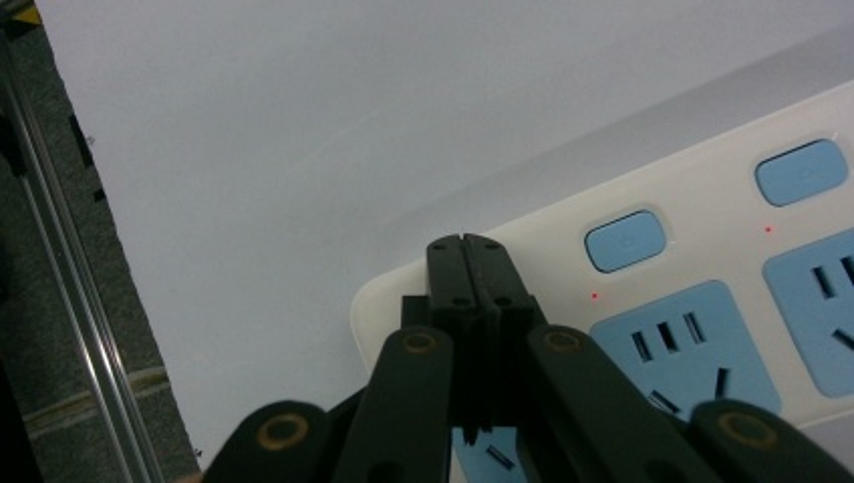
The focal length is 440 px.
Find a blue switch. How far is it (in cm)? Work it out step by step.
Pixel: (625, 240)
Edge pixels: (588, 255), (661, 227)
Size in the image = sqrt((661 - 588)**2 + (255 - 227)**2) = 78 px
Actual size ~ 1.9 cm
Distance = focal length * actual size / size in the image = 440 * 1.9 / 78 = 10.7 cm
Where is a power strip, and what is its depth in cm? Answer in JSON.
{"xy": [705, 262], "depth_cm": 10.4}
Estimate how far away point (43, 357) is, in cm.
102.3
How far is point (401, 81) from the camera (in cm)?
14.8
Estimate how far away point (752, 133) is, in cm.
10.3
